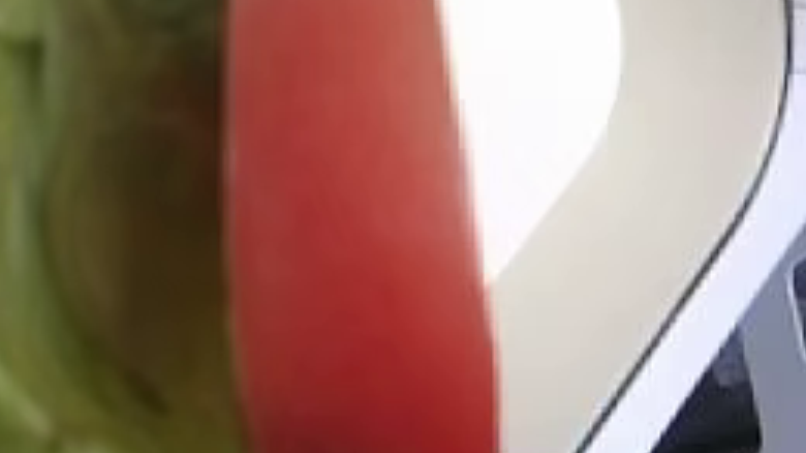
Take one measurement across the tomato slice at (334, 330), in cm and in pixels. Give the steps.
Physical span ≈ 1.6 cm
Edge pixels: (238, 344), (483, 309)
Span in the image = √((483 − 238)² + (344 − 309)²) = 247 px
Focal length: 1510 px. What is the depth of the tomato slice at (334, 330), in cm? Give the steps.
Distance = focal length × physical span ÷ span in the image = 1510 × 1.6 ÷ 247 = 9.8 cm
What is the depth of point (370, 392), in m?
0.10
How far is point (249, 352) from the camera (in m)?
0.10
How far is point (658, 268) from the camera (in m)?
0.23
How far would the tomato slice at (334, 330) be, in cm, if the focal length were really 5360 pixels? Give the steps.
Distance = focal length × physical span ÷ span in the image = 5360 × 1.6 ÷ 247 = 34.7 cm
